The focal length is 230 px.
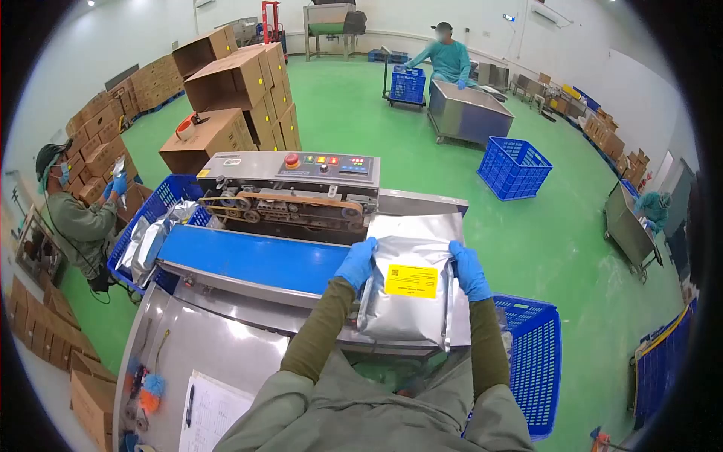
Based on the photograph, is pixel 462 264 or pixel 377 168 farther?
pixel 377 168

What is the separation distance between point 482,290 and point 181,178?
4.549ft

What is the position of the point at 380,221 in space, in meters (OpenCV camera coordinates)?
(0.067, -0.023, 0.564)

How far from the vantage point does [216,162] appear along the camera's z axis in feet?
2.078

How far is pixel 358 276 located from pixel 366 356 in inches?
26.04

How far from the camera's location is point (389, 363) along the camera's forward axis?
0.913 m

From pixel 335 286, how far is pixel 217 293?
47.8cm

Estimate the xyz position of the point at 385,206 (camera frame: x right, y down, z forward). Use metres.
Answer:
(0.132, -0.095, 0.902)

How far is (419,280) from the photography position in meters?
0.421

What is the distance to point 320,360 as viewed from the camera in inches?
14.13

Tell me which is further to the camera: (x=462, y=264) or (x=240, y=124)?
(x=240, y=124)

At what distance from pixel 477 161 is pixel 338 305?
7.270 ft

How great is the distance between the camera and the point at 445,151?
2185 mm

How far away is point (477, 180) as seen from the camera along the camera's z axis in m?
1.910

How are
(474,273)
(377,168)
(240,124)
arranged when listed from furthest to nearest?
1. (240,124)
2. (377,168)
3. (474,273)

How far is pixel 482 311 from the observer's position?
0.382m

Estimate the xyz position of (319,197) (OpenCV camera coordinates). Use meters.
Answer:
(-0.080, -0.081, 0.559)

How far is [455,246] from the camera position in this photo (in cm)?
46.8

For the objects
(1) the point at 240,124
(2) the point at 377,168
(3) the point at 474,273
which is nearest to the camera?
(3) the point at 474,273

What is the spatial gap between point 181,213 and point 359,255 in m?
0.978

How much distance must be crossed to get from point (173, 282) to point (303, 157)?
64.0 cm

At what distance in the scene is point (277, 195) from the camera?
56.3 cm
